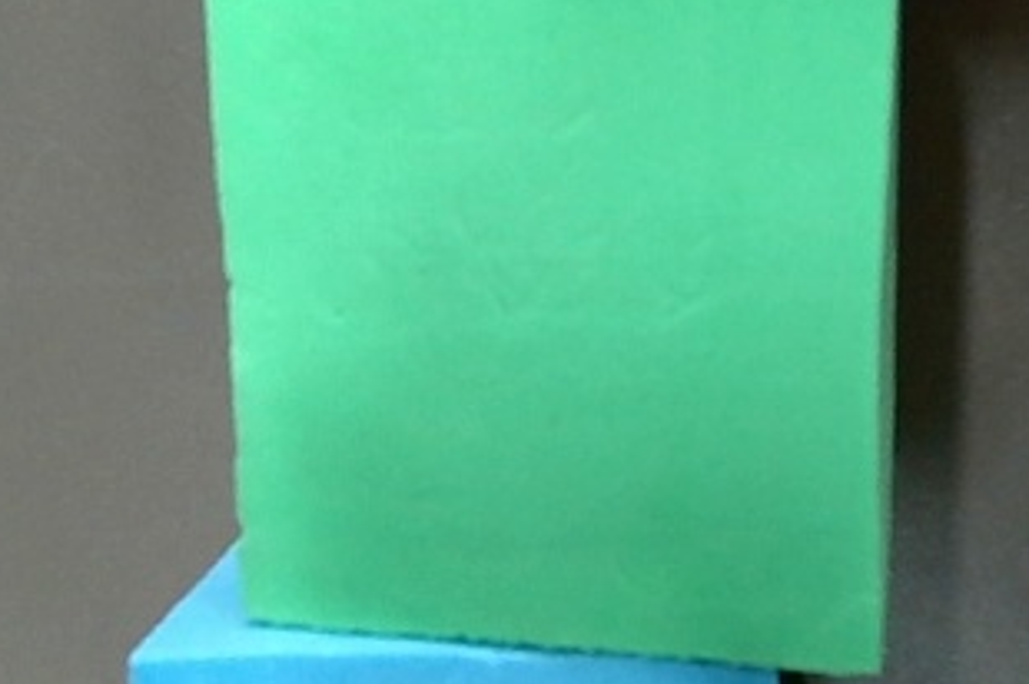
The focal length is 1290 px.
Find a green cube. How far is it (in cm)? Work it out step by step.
Location: (555, 197)
Edges: (234, 300), (887, 300)
Apparent span = 887 - 234 = 653 px
Actual span ≈ 5.7 cm
Depth = focal length · actual span / apparent span = 1290 · 5.7 / 653 = 11.3 cm
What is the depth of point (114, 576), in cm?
19.5
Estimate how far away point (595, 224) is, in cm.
10.7
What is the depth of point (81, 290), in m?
0.188
